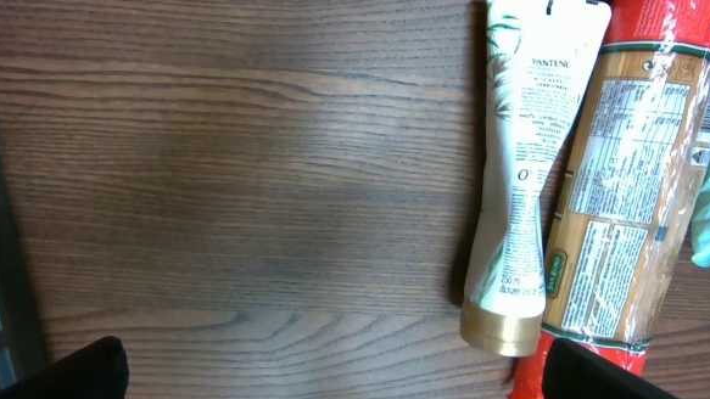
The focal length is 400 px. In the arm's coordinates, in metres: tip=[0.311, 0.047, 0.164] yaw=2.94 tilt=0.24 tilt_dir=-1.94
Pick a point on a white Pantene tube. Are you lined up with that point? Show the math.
White Pantene tube: at (544, 32)
Spot straight below the gripper: (317, 214)
Error right in the picture ≈ 0.126 m
Error up in the picture ≈ 0.111 m
Picture right, in the arm's axes = (cos(yaw), sin(yaw)) = (cos(2.94), sin(2.94)) = (-0.980, 0.200)
Picture up, in the arm's axes = (-sin(yaw), cos(yaw)) = (-0.200, -0.980)
Move = error right · picture right + error up · picture up = 0.126 · (-0.980, 0.200) + 0.111 · (-0.200, -0.980) = (-0.146, -0.084) m
Target = tip + move = (0.311, 0.047) + (-0.146, -0.084) = (0.165, -0.037) m
Length of the move = √((-0.146)² + (-0.084)²) = 0.168 m
Lined up (within 0.02 m)? 0.168 ≥ 0.02, so no
